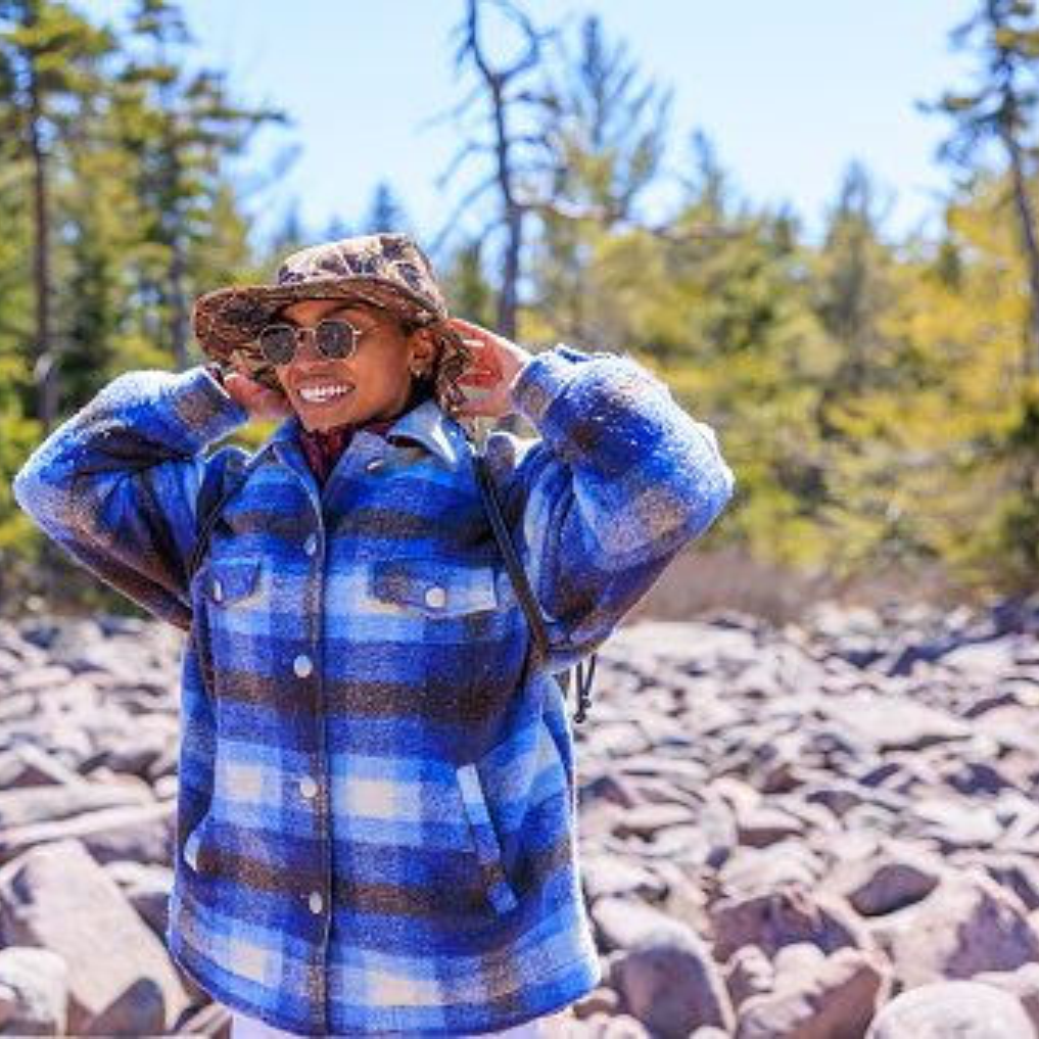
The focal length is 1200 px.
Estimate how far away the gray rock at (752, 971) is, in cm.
346.9
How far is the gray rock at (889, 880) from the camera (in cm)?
405.1
